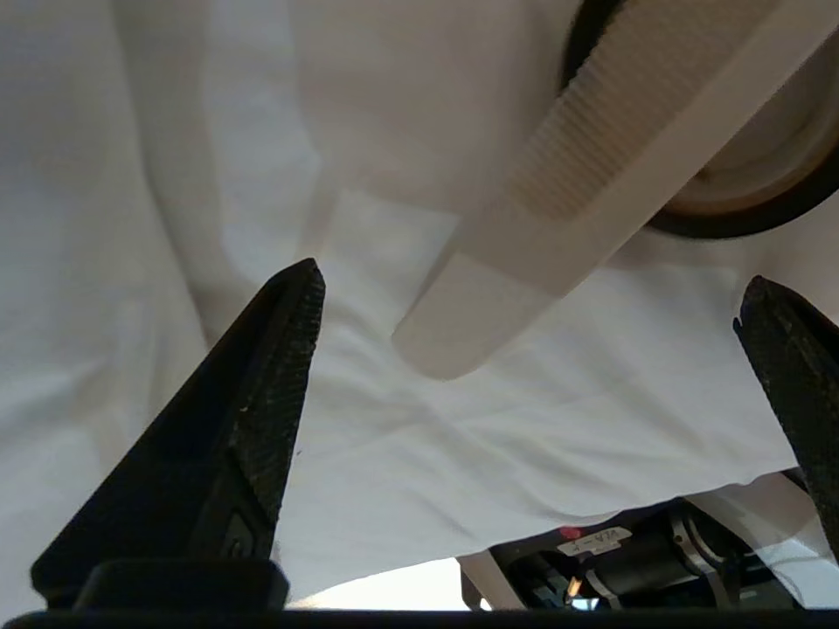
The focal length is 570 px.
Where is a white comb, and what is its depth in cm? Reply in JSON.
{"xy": [690, 62], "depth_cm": 9.3}
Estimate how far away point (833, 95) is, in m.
0.094
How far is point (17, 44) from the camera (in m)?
0.090
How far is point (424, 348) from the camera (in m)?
0.171
